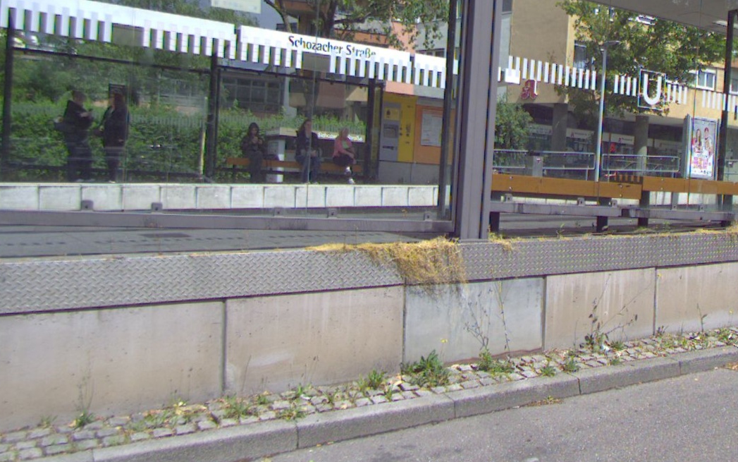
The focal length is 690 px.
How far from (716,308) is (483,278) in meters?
2.64

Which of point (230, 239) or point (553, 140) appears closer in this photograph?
point (230, 239)

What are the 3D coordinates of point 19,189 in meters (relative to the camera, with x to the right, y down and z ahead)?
(-5.48, -0.67, 11.93)

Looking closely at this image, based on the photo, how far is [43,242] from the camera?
14.8 feet

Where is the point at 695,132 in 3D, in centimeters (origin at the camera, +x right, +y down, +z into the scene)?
(1032, -298, 2068)

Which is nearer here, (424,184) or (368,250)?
(368,250)

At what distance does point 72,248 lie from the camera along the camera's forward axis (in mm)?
4374

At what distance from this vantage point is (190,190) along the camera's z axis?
12928mm

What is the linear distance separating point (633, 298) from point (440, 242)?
1971 mm

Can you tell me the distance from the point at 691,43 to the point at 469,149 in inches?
1062

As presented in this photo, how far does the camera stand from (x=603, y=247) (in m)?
5.54

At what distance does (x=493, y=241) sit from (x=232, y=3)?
2.38 m

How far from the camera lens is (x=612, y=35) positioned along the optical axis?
28.9 m

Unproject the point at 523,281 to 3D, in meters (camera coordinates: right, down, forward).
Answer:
(1.18, 0.37, 5.21)

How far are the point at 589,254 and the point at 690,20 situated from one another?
16.1 feet

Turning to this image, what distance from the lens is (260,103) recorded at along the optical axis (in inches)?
2174

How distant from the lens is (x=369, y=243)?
4680mm

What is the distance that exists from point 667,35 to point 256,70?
3374 centimetres

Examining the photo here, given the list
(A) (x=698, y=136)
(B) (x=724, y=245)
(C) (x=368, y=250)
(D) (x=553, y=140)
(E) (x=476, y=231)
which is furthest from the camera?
(D) (x=553, y=140)

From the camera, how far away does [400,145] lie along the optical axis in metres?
16.6

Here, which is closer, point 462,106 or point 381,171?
point 462,106

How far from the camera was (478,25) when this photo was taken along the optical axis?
16.2 feet

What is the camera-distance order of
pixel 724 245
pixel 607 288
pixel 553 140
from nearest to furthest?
1. pixel 607 288
2. pixel 724 245
3. pixel 553 140
